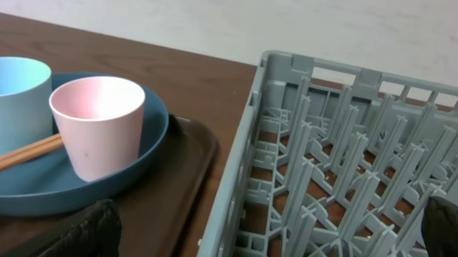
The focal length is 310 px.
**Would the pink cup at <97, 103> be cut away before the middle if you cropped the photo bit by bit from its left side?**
yes

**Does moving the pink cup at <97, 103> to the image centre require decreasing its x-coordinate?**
no

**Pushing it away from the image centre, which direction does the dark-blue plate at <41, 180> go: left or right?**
left

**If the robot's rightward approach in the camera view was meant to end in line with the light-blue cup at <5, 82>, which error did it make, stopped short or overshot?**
overshot

